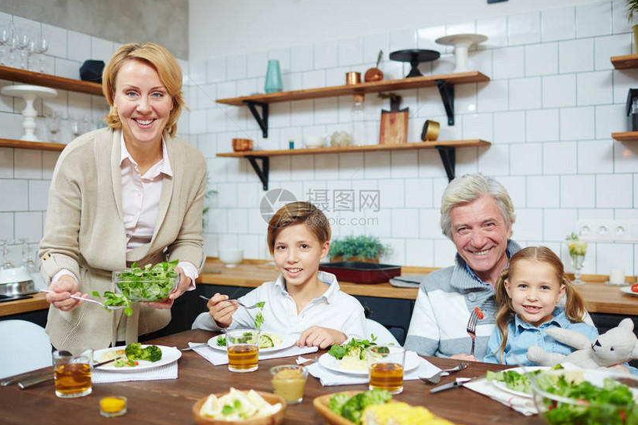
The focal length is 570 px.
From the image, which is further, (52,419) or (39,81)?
(39,81)

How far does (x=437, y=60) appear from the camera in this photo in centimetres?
323

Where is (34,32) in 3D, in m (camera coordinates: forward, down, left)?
(3.08, -0.98, 1.55)

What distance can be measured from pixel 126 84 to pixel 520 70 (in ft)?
6.96

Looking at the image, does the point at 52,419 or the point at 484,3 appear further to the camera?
the point at 484,3

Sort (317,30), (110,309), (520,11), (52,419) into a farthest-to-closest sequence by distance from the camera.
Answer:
(317,30) > (520,11) > (110,309) > (52,419)

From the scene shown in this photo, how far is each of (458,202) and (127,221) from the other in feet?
3.71

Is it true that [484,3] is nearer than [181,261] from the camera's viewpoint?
No

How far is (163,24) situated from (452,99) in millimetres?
2089

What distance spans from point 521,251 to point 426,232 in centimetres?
151

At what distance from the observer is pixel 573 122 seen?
2906 mm

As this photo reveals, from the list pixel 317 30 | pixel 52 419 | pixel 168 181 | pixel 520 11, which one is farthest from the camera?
pixel 317 30

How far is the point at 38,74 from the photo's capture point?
9.68ft

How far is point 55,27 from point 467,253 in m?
2.67

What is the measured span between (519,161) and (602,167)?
1.32 ft

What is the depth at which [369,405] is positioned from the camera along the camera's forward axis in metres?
1.01

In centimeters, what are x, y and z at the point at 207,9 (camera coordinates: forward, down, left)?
(406, -146, 80)

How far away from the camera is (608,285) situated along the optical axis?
2.71m

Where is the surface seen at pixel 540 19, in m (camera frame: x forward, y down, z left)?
(2.96, -1.01, -1.16)

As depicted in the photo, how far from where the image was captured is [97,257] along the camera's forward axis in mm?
1843

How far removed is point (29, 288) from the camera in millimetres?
2587

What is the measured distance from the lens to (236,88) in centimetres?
392

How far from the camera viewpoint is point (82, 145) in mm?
1824
